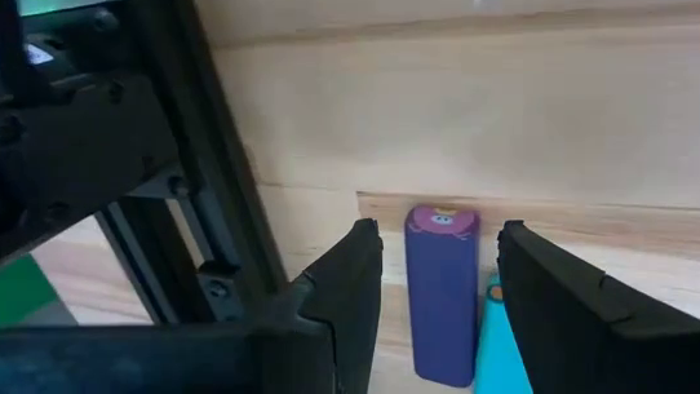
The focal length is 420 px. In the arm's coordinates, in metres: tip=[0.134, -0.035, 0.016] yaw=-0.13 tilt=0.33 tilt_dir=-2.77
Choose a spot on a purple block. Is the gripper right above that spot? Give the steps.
Purple block: at (441, 228)
Where the gripper would land: (463, 175)
Error right in the image ≈ -0.004 m
Error up in the image ≈ -0.016 m
Image right, in the arm's axes = (cos(yaw), sin(yaw)) = (cos(-0.13), sin(-0.13)) = (0.992, -0.130)
Image up, in the arm's axes = (-sin(yaw), cos(yaw)) = (0.130, 0.992)
Move = error right * image right + error up * image up = -0.004 * (0.992, -0.130) + (-0.016) * (0.130, 0.992) = (-0.006, -0.015) m
Target = tip + move = (0.134, -0.035) + (-0.006, -0.015) = (0.128, -0.050) m
Distance to move = sqrt((-0.006)^2 + (-0.015)^2) = 0.016 m
Lined up (within 0.02 m)? 0.016 < 0.02, so yes
